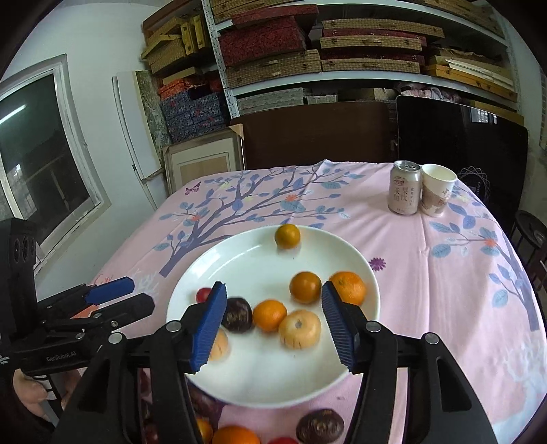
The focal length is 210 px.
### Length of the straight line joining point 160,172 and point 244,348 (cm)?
155.0 centimeters

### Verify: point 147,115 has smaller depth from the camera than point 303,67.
no

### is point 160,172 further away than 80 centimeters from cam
yes

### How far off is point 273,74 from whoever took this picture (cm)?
89.2 centimeters

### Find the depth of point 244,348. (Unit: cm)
21.2 centimeters

